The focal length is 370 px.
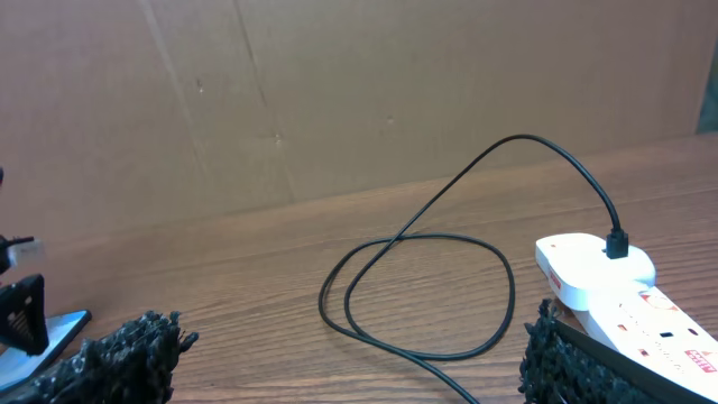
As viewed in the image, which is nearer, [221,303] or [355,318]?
[355,318]

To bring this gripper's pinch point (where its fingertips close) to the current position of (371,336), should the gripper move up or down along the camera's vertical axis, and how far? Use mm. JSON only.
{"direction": "down", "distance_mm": 93}

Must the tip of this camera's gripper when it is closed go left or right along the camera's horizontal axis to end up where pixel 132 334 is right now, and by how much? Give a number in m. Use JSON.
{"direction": "left", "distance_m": 0.047}

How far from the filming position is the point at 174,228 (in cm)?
67.1

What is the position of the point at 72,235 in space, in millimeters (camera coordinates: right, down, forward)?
(-568, 69, 722)

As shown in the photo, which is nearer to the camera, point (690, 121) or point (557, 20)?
point (557, 20)

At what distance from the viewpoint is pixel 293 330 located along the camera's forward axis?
1.215ft

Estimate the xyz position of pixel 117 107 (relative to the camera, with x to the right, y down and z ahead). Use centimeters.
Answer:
(-40.2, -15.8, 60.9)

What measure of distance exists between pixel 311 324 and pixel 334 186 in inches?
12.46

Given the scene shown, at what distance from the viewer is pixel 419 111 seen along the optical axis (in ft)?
1.922

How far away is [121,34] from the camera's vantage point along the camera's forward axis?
560mm

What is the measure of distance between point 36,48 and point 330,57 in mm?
471

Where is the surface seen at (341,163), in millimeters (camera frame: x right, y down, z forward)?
(-24, -64, 630)

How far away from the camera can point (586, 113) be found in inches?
22.54

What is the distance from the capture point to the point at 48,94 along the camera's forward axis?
60.5 cm

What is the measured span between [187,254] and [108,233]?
27.4cm

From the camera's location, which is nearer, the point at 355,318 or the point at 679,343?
the point at 679,343

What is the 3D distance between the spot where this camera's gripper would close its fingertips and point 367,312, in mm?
289

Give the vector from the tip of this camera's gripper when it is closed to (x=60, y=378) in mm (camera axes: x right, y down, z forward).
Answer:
(-49, -5, -35)

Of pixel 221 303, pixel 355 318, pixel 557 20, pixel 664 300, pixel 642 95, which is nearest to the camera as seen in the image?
pixel 664 300

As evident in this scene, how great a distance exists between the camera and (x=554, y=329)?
0.085 m

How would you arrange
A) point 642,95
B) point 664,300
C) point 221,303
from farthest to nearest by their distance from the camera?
point 642,95
point 221,303
point 664,300

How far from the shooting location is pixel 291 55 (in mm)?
561

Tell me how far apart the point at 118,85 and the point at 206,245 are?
0.302 m

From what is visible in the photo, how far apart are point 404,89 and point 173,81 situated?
1.223 feet

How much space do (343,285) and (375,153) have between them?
273mm

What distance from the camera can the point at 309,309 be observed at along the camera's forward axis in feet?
1.291
